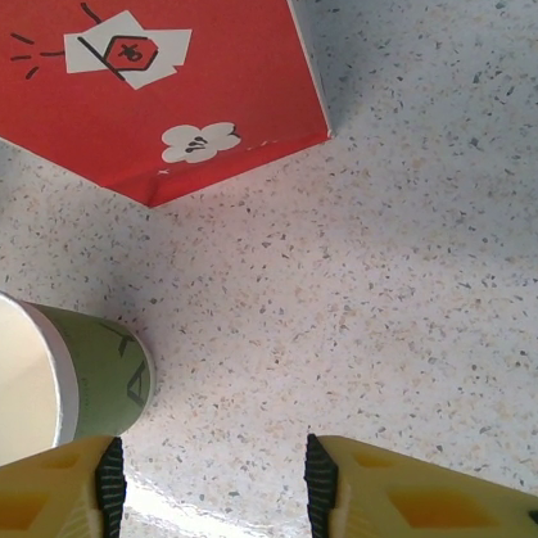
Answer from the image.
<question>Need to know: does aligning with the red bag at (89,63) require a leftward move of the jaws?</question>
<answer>yes</answer>
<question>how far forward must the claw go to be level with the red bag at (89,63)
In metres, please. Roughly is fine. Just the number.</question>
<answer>0.10</answer>
